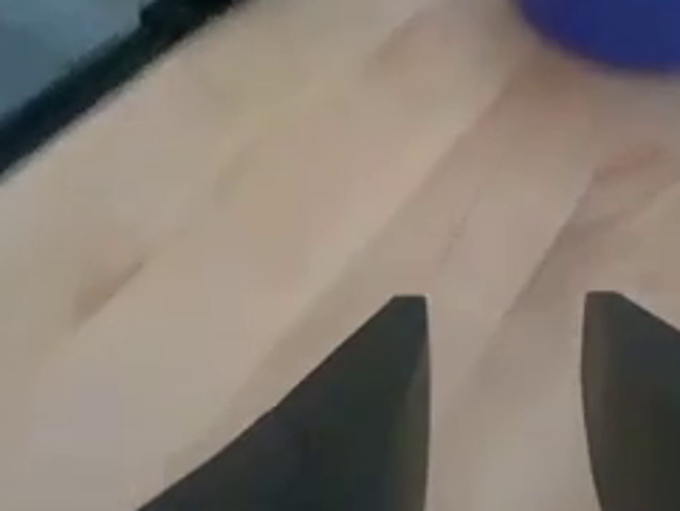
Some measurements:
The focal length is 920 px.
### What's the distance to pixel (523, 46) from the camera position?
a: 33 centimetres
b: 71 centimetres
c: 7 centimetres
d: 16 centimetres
a

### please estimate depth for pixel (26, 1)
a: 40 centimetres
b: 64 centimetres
b

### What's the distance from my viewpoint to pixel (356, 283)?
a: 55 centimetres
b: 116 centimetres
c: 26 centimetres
c

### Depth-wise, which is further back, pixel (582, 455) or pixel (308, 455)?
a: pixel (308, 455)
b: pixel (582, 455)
b

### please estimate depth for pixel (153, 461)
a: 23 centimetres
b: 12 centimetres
a

